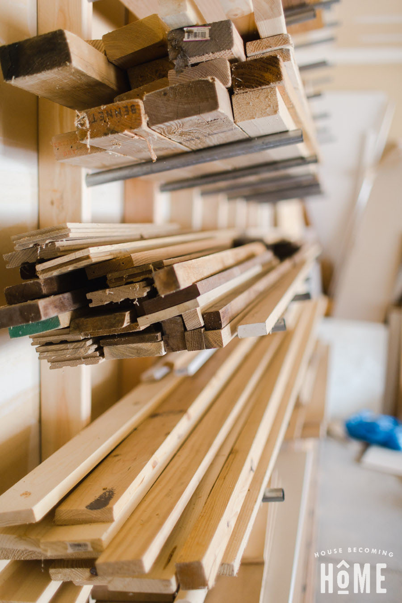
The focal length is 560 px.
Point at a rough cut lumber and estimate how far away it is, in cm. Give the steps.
Position in the image: (270, 448)
Opposite edges: (227, 573), (320, 301)
Size in pixels = √((320 - 227)² + (573 - 301)²) = 287 px
Real size ≈ 63.3 cm
Depth = focal length × real size / size in pixels = 560 × 63.3 / 287 = 123.5 cm
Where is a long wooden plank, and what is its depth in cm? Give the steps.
Position in the image: (236, 473)
Opposite edges: (188, 588), (303, 313)
Size in pixels = √((303 - 188)² + (588 - 313)²) = 298 px
Real size ≈ 55.8 cm
Depth = focal length × real size / size in pixels = 560 × 55.8 / 298 = 104.9 cm
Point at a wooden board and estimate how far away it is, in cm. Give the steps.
Position in the image: (147, 449)
Opposite edges: (69, 523), (239, 358)
Size in pixels = √((239 - 69)² + (523 - 358)²) = 237 px
Real size ≈ 44.3 cm
Depth = focal length × real size / size in pixels = 560 × 44.3 / 237 = 104.7 cm
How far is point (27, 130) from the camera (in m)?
1.05
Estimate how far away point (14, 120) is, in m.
1.02
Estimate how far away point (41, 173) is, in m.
1.08
